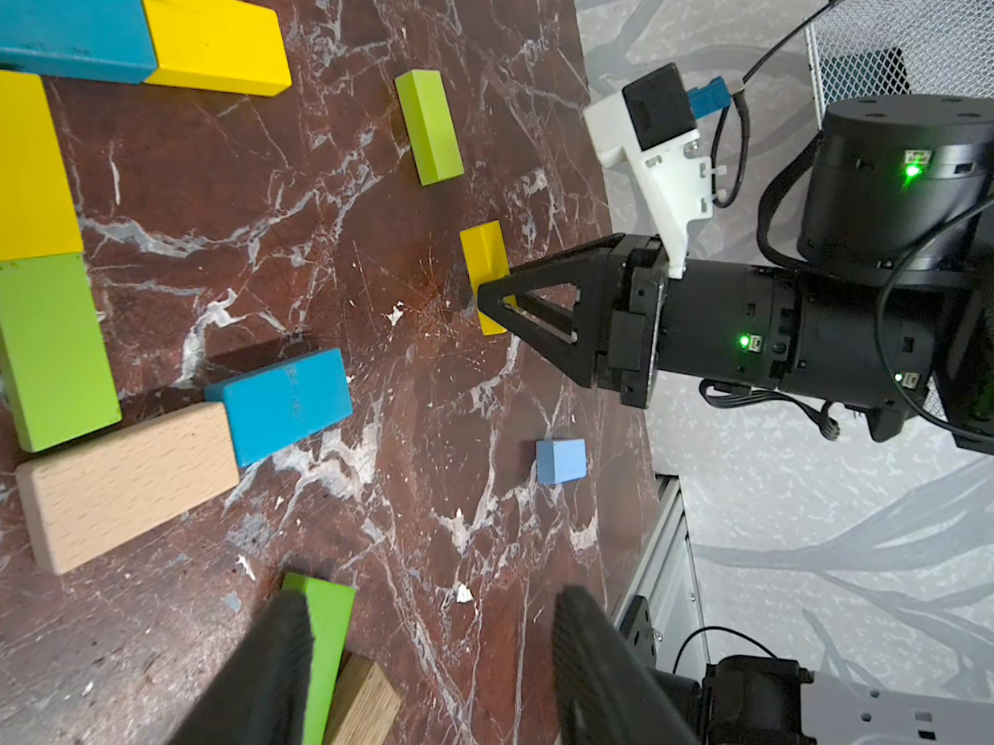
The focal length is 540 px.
**Question:** Sideways move to line up with the block letter at (4, 165), please. No need to be exact. Don't use digits.
**Answer:** Left by one hundred nineteen millimetres.

**Question:** How far to the side of the end effector does the plain wooden block at (361, 707) lie? No need to be exact. Don't use digits.
**Answer:** Left by thirty millimetres.

**Question:** vertical gripper-frame offset to the green block at (329, 623)? No need to be exact. Don't use digits.
**Answer:** Down by one hundred eighteen millimetres.

